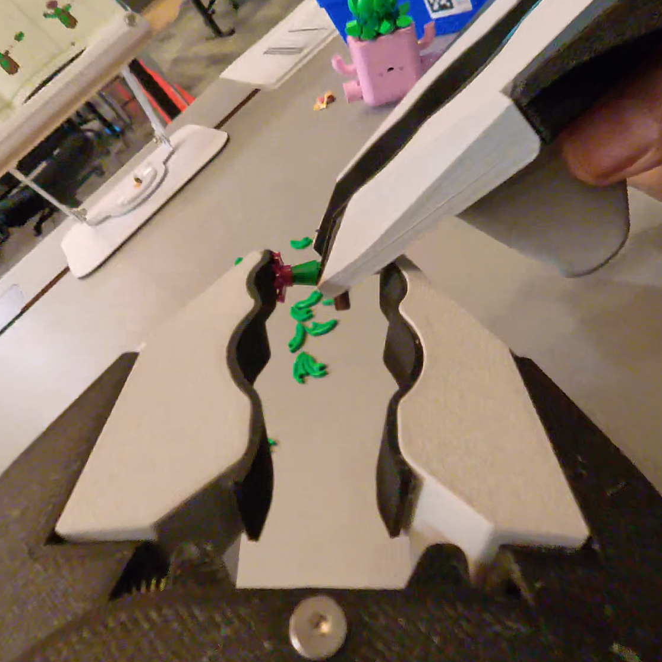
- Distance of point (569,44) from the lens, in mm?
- 82 mm
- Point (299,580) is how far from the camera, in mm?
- 191 mm
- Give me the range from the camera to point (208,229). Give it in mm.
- 412 mm
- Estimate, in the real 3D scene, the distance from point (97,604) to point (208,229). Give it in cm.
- 38.3 cm
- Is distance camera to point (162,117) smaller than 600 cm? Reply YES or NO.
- YES
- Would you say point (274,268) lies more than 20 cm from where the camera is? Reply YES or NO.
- NO
